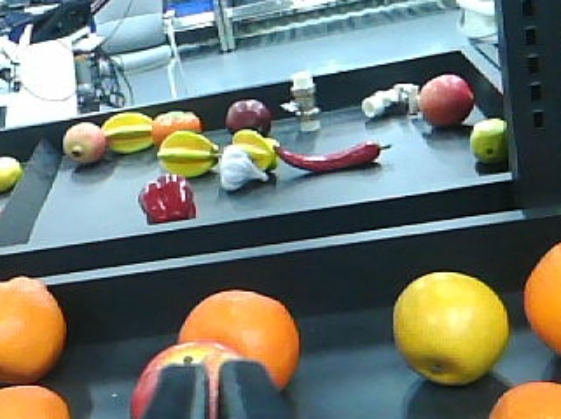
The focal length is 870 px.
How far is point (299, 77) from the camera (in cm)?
148.3
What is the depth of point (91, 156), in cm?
156.6
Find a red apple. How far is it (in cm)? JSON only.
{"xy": [444, 96], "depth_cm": 130.4}
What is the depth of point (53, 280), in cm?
86.1
